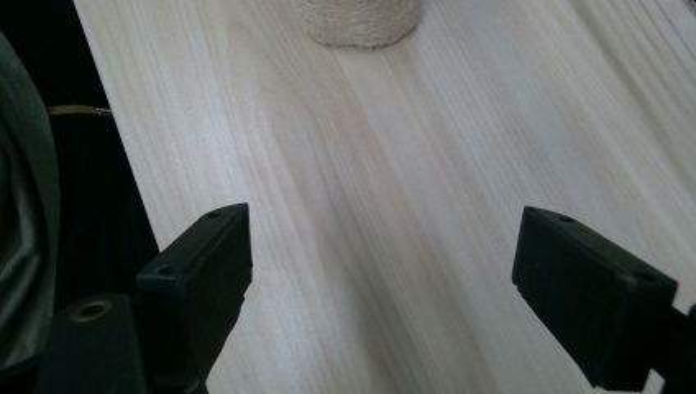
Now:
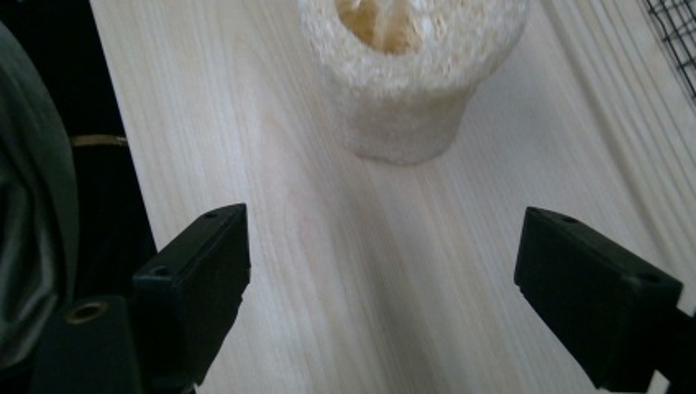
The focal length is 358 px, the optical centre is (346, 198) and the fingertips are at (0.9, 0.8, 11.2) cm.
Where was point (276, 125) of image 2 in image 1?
[243, 28]
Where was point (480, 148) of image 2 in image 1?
[449, 27]
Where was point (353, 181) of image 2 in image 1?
[326, 76]
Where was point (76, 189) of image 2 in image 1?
[55, 155]
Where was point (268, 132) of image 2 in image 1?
[235, 35]
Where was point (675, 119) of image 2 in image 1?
out of view
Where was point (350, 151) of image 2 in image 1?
[317, 41]
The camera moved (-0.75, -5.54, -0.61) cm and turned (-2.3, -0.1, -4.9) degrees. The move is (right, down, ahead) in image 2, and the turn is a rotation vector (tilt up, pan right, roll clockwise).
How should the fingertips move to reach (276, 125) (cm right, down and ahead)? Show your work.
Match in image 1: (243, 28)
Lens distortion: small
Without the rotation = (243, 28) rotated by (2.3, 0.1, 4.9) degrees = (257, 2)
Shift in y = 2 - 125 = -123 px
Pixels from centre = 2 - 198 = -196 px
Depth = (focal length × move down - pixels from centre × move ahead) / shift = (358 × (-5.54) - (-196) × (-0.61)) / (-123) = (-1983.32 - 119.56) / (-123) = -2102.88 / (-123) = 17.1 cm
Right of the camera = (x - centre x) × depth / focal length = (276 - 346) × 17.1 / 358 = -3.3 cm
Down from the camera = (y - centre y) × depth / focal length = (125 - 198) × 17.1 / 358 = -3.5 cm
From the fingertips = (right, down, depth) - fingertips = (-3.3, -3.5, 17.1) - (0.9, 0.8, 11.2) = (-4.2, -4.3, 5.9) cm
Between the fingers? no
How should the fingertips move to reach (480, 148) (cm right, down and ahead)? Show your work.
Match in image 1: (449, 27)
Lens distortion: small
Without the rotation = (449, 27) rotated by (2.3, 0.1, 4.9) degrees = (467, 19)
Shift in y = 19 - 148 = -129 px
Pixels from centre = 19 - 198 = -179 px
Depth = (focal length × move down - pixels from centre × move ahead) / shift = (358 × (-5.54) - (-179) × (-0.61)) / (-129) = (-1983.32 - 109.19) / (-129) = -2092.51 / (-129) = 16.2 cm
Right of the camera = (x - centre x) × depth / focal length = (480 - 346) × 16.2 / 358 = 6.1 cm
Down from the camera = (y - centre y) × depth / focal length = (148 - 198) × 16.2 / 358 = -2.3 cm
From the fingertips = (right, down, depth) - fingertips = (6.1, -2.3, 16.2) - (0.9, 0.8, 11.2) = (5.2, -3.1, 5.0) cm
Between the fingers? no
